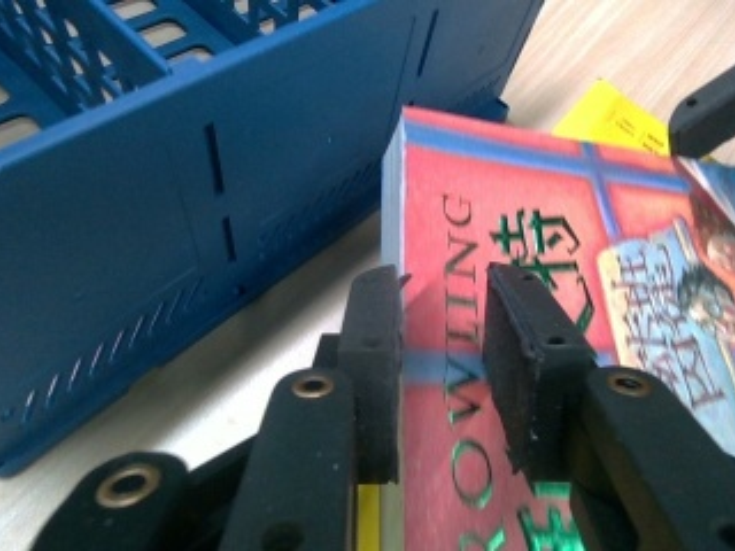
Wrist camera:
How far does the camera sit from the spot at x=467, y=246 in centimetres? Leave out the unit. 10.5
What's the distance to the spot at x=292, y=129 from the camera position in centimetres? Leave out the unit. 14.0
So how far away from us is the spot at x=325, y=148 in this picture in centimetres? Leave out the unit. 15.9
